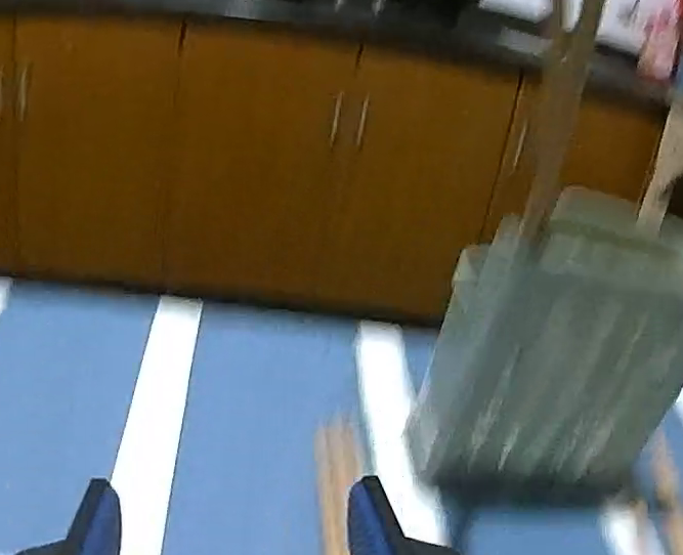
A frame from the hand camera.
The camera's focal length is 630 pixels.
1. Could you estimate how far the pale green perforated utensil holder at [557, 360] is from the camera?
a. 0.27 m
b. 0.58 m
a
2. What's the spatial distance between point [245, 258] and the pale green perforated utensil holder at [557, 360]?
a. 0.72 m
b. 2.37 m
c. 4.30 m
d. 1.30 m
d
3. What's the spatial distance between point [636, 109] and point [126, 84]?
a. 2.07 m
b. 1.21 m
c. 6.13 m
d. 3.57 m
b
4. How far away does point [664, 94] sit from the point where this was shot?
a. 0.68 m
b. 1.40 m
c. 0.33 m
b
